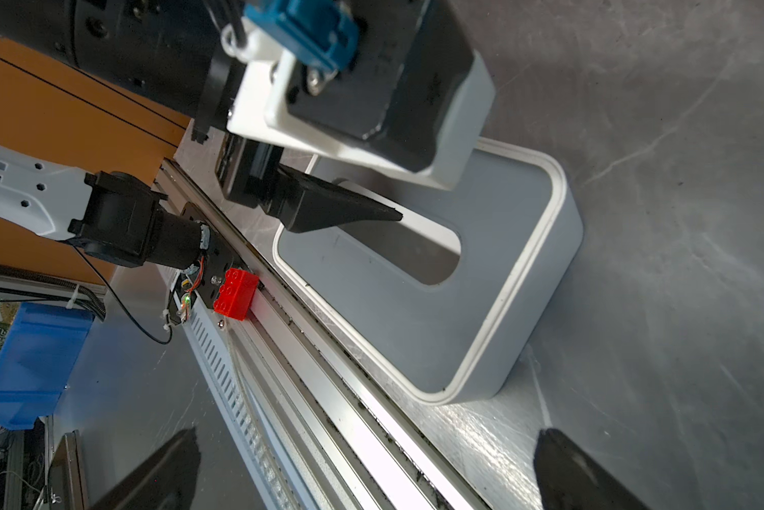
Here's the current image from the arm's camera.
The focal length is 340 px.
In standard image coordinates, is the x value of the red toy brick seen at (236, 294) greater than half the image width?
no
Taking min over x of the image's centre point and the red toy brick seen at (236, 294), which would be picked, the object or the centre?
the object
